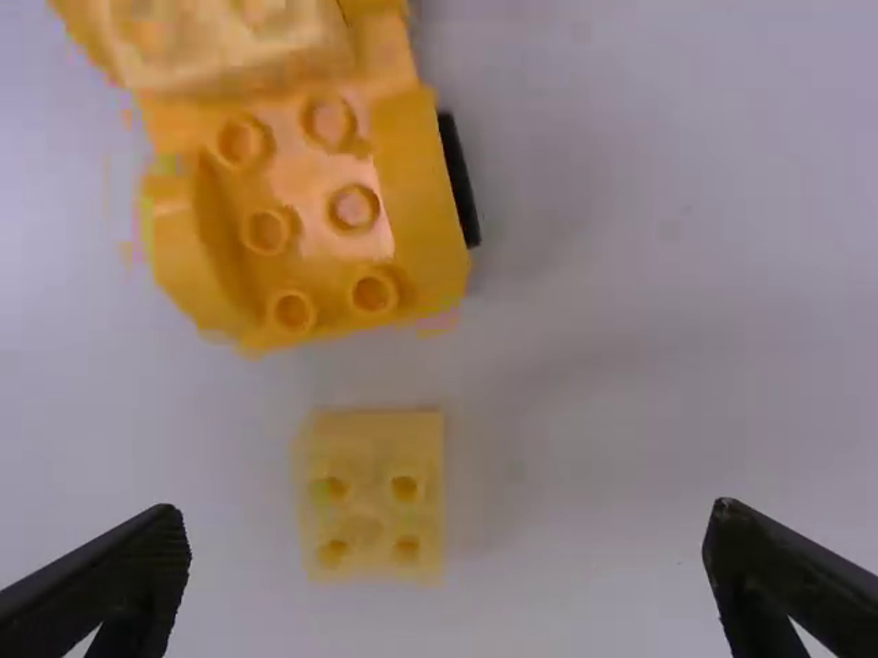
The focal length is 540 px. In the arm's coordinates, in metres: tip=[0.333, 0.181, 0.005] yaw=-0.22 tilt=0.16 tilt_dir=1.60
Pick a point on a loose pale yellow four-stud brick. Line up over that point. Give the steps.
Loose pale yellow four-stud brick: at (372, 495)
Where the gripper would land: (449, 452)
Error right in the image ≈ -0.017 m
Error up in the image ≈ -0.009 m
Image right, in the arm's axes = (cos(yaw), sin(yaw)) = (cos(-0.22), sin(-0.22)) = (0.976, -0.218)
Image up, in the arm's axes = (-sin(yaw), cos(yaw)) = (0.218, 0.976)
Move = error right × image right + error up × image up = -0.017 × (0.976, -0.218) + (-0.009) × (0.218, 0.976) = (-0.019, -0.005) m
Goal = tip + move = (0.333, 0.181) + (-0.019, -0.005) = (0.314, 0.176) m
Length of the move = √((-0.019)² + (-0.005)²) = 0.01965 m
Already lined up (within 0.02 m)? 0.01965 < 0.02, so yes
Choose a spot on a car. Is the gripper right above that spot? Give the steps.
Car: at (309, 233)
Where the gripper would land: (449, 452)
Error right in the image ≈ -0.025 m
Error up in the image ≈ 0.050 m
Image right, in the arm's axes = (cos(yaw), sin(yaw)) = (cos(-0.22), sin(-0.22)) = (0.976, -0.218)
Image up, in the arm's axes = (-sin(yaw), cos(yaw)) = (0.218, 0.976)
Move = error right × image right + error up × image up = -0.025 × (0.976, -0.218) + 0.050 × (0.218, 0.976) = (-0.014, 0.054) m
Goal = tip + move = (0.333, 0.181) + (-0.014, 0.054) = (0.319, 0.235) m
Length of the move = √((-0.014)² + 0.054²) = 0.056 m
Lined up (within 0.02 m)? 0.056 ≥ 0.02, so no
